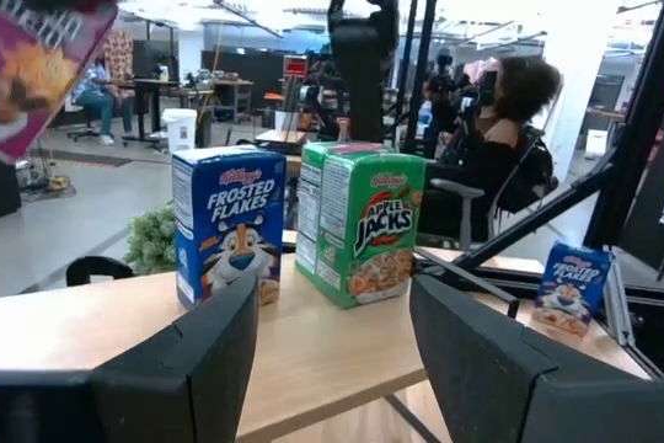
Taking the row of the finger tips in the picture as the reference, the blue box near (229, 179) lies above it.
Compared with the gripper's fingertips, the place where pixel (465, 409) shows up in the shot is lower.
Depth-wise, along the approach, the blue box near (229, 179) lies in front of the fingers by 0.168 m.
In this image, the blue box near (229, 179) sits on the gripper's left.
